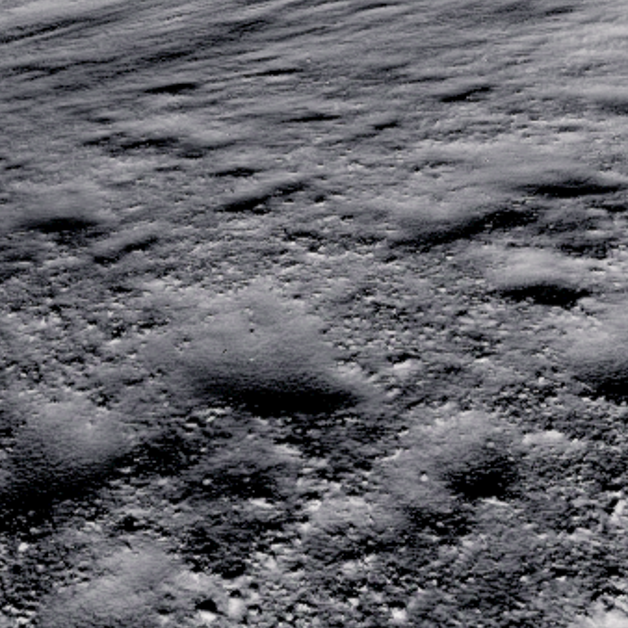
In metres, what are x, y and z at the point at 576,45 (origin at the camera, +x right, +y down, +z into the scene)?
(4.40, -4.58, 10.07)

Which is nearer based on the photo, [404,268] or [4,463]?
[4,463]

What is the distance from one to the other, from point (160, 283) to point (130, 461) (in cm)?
209

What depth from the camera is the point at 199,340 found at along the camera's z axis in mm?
4984

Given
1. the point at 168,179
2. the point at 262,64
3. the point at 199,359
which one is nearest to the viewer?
the point at 199,359

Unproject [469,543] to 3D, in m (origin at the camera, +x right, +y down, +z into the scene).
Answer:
(0.79, 1.17, 3.55)

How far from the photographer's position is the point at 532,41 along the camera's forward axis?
10522 mm

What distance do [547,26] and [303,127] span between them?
5.66 metres

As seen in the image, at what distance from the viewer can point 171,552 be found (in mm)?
3532

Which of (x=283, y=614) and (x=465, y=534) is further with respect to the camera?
(x=465, y=534)

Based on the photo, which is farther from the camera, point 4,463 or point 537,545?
point 4,463

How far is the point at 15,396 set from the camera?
4.56 m

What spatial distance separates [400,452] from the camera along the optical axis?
4.03 metres

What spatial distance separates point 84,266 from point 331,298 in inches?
105

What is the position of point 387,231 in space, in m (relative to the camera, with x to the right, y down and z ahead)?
(0.72, -0.88, 6.17)

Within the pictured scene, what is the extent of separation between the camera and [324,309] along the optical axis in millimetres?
5230

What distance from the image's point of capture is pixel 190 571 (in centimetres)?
345

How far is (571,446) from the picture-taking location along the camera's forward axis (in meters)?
4.03

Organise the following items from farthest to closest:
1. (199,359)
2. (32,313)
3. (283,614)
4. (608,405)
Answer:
1. (32,313)
2. (199,359)
3. (608,405)
4. (283,614)

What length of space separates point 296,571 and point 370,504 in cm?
58

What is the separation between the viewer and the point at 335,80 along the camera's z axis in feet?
34.0

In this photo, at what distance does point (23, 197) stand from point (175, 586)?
20.5 feet

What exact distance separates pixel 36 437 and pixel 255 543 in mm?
1807
